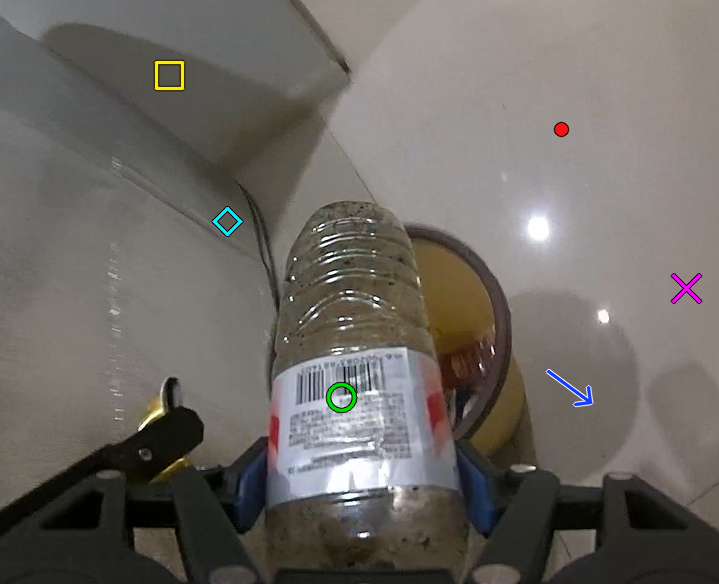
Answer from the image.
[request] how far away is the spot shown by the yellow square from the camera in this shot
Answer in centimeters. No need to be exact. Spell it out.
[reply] Eighty-six centimetres
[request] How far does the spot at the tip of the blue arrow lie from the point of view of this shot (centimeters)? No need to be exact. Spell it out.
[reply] Fifty-two centimetres
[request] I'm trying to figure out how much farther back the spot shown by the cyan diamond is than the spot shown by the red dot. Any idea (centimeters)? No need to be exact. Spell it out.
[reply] Thirteen centimetres
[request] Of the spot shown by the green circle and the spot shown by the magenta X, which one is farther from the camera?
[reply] The spot shown by the magenta X
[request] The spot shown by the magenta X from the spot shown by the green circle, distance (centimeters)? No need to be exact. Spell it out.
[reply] Sixty centimetres
